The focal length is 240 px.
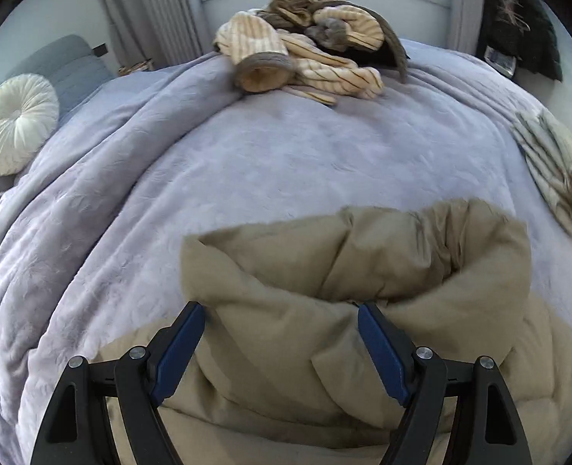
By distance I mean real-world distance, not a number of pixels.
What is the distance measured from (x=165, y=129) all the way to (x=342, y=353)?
1.225 feet

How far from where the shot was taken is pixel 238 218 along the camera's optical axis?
0.253m

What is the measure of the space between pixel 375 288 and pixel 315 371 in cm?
7.1

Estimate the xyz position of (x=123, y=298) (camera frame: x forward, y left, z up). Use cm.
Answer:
(21.2, 18.3, -7.3)

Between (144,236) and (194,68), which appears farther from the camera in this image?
(194,68)

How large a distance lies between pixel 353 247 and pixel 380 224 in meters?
0.027

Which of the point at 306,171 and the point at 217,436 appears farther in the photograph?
the point at 306,171

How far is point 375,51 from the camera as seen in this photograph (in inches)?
14.73

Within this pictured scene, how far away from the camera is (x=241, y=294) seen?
4.30 inches

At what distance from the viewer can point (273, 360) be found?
103mm

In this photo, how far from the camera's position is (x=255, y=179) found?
283mm

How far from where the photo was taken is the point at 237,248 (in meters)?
0.142

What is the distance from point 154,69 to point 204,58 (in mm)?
1130

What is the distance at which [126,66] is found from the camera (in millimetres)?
1066

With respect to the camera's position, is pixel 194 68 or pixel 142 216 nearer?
pixel 142 216

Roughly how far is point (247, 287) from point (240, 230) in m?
0.050

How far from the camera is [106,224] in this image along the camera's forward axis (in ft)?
0.861

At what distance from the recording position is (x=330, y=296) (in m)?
0.149

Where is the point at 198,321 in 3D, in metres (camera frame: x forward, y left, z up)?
(0.102, 0.042, -0.042)

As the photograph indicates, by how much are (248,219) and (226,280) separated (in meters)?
0.144

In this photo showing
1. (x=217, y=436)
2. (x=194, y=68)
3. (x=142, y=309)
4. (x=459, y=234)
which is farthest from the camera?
(x=194, y=68)

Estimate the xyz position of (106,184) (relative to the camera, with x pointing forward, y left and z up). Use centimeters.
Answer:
(25.0, 24.5, 6.9)

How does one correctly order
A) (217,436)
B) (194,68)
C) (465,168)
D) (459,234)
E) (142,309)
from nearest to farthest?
(217,436) → (459,234) → (142,309) → (465,168) → (194,68)
